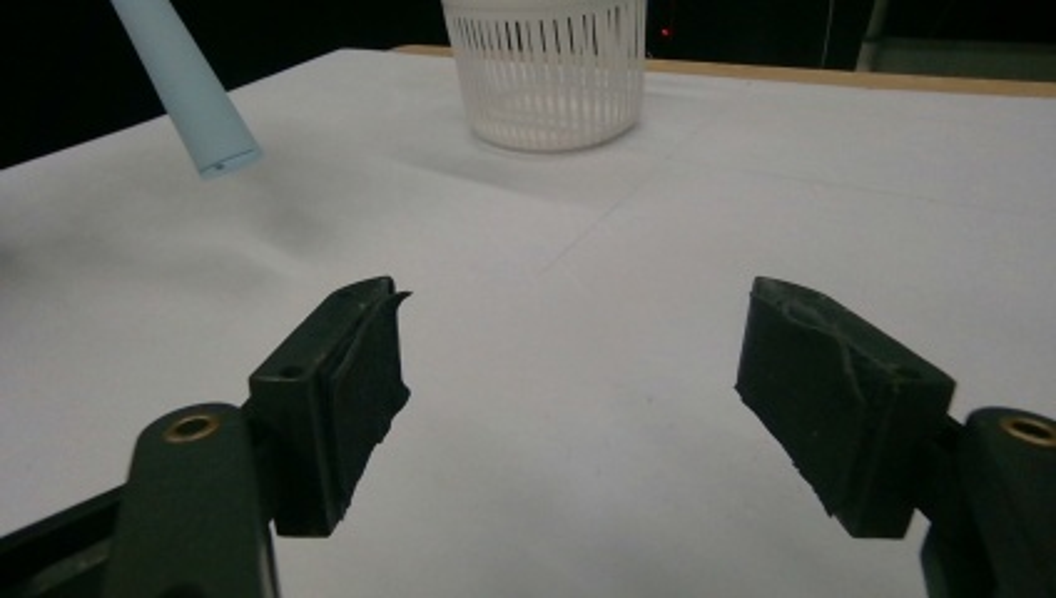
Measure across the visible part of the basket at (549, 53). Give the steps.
Actual size ≈ 11.7 cm
Opposite edges: (459, 75), (641, 75)
Size in the image = 641 - 459 = 182 px
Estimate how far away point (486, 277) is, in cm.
25.0
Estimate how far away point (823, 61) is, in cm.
143.3
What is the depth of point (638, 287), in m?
0.23
